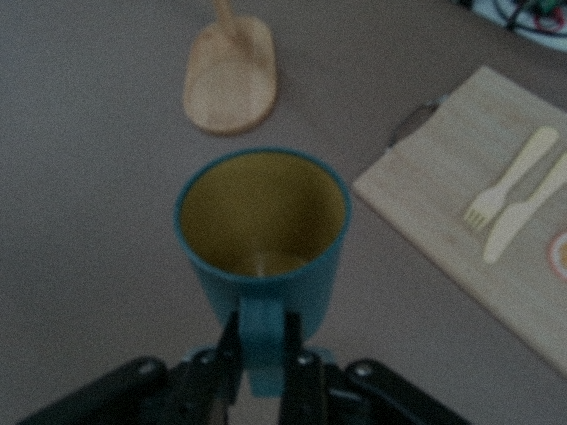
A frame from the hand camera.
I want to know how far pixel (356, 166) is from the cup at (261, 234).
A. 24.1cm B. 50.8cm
A
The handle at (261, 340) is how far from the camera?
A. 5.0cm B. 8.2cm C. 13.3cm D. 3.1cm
C
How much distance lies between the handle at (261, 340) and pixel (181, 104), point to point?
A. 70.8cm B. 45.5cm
B
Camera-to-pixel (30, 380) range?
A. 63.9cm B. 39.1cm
B
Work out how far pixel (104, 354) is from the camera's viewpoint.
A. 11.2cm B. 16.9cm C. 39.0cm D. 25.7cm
C
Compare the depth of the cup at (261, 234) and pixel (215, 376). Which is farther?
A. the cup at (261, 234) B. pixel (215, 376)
A
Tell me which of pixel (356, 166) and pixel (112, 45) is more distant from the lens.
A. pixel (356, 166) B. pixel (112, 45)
B
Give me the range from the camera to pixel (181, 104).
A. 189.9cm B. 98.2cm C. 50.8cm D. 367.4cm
C
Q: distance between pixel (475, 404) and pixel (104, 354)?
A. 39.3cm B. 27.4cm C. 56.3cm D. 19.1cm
A
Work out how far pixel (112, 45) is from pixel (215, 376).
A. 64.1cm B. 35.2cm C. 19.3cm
A
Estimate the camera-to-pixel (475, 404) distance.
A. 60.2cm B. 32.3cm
B
